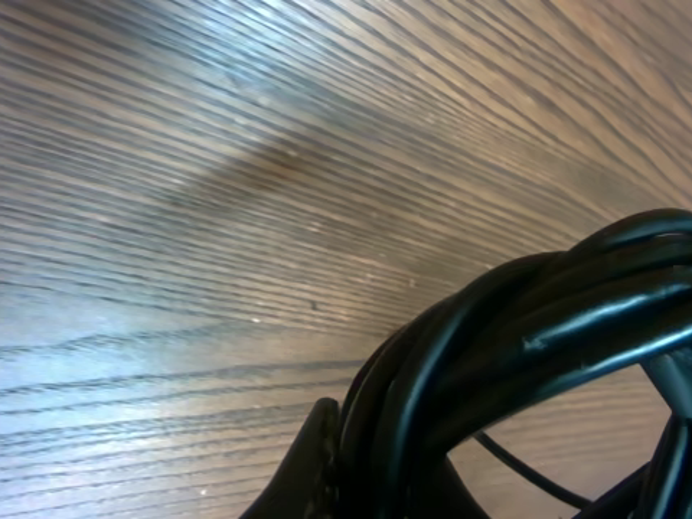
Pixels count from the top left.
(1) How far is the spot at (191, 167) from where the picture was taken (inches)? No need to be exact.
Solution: Around 6 in.
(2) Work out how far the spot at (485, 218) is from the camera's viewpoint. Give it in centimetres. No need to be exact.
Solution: Around 21 cm.
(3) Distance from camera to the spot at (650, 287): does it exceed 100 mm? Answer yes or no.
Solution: No.
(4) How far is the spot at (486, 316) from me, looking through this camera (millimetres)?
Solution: Around 81 mm.
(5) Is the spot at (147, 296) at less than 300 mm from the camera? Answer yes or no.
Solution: Yes.
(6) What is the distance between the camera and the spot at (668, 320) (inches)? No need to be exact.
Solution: Around 3 in.
